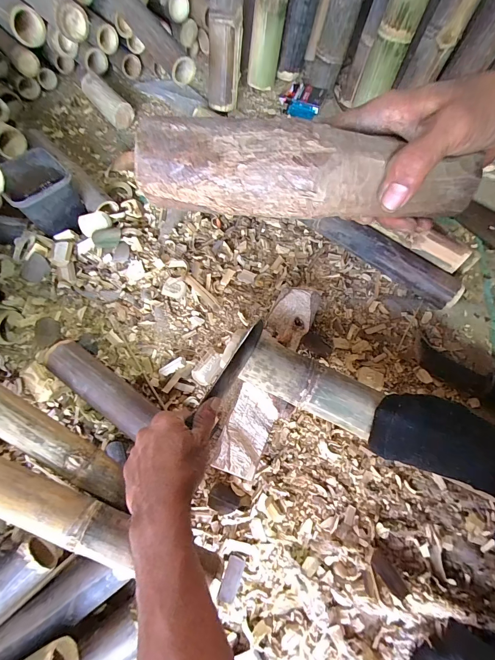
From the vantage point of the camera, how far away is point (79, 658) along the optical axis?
0.38 m

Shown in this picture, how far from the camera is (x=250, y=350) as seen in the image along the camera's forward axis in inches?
17.74

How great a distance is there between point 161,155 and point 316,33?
32.71 inches

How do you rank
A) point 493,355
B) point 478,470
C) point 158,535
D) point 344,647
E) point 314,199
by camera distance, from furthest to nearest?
1. point 493,355
2. point 344,647
3. point 478,470
4. point 158,535
5. point 314,199

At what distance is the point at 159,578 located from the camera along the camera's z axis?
242mm

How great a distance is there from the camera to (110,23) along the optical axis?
695mm

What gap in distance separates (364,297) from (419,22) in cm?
50.7

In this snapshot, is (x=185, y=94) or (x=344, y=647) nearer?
(x=344, y=647)

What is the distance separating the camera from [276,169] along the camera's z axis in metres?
0.22

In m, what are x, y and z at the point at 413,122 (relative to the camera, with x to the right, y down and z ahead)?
(0.118, -0.147, 0.224)

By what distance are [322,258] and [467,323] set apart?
0.29 meters

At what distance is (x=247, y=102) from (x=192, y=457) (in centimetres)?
83.9

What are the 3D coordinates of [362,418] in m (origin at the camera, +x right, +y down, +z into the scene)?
(0.158, 0.121, 0.433)

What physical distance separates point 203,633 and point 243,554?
0.859 feet

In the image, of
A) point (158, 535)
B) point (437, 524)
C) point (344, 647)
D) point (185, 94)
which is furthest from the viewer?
point (185, 94)

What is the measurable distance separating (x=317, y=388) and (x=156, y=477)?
241 mm

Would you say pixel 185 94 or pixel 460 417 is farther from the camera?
pixel 185 94

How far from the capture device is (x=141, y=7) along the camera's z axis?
601 mm

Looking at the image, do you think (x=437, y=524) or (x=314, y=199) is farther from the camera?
(x=437, y=524)

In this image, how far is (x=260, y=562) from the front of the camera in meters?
0.46

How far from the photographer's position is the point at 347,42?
0.71m

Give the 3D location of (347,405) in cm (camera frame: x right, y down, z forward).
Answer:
(13.8, 10.5, 43.6)

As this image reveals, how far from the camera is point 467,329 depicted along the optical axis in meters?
0.57
